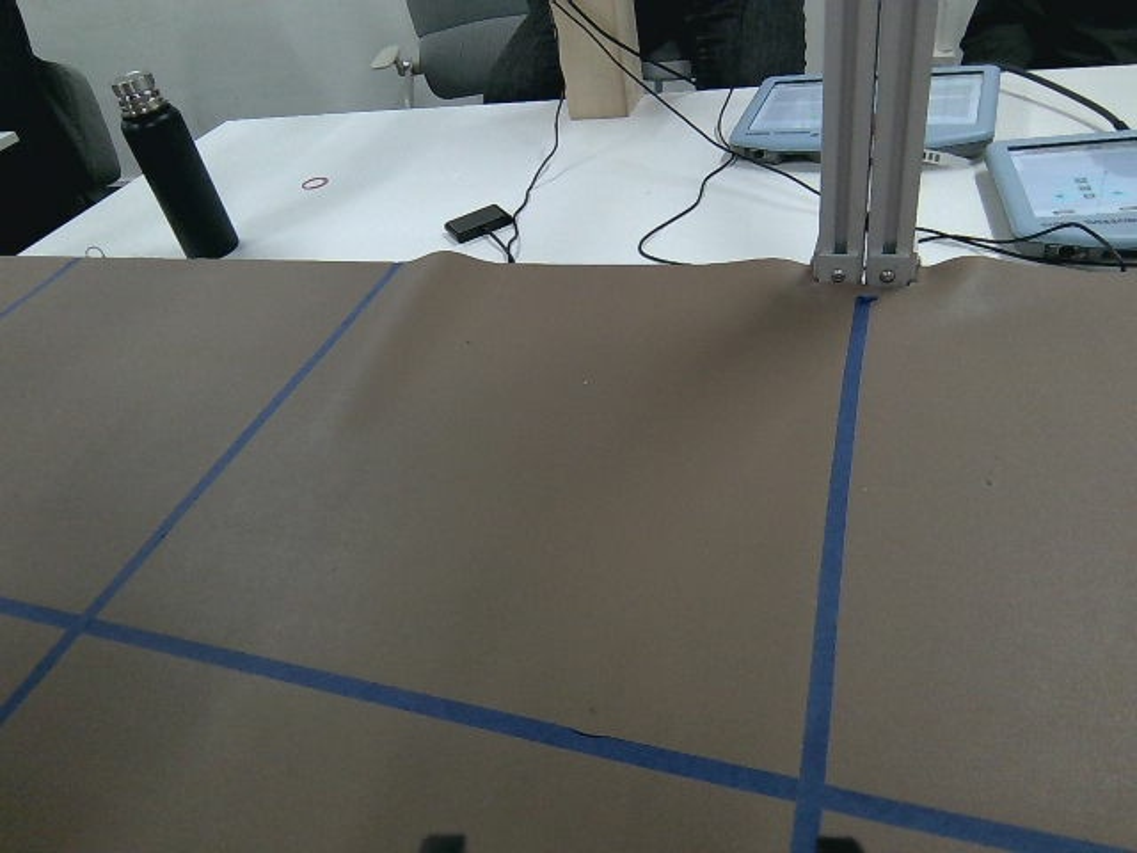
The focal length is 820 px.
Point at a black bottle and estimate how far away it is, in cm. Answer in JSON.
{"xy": [155, 132], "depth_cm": 96.0}
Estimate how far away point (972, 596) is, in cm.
38.1
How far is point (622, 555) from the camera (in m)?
0.437
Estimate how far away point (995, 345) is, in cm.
51.1
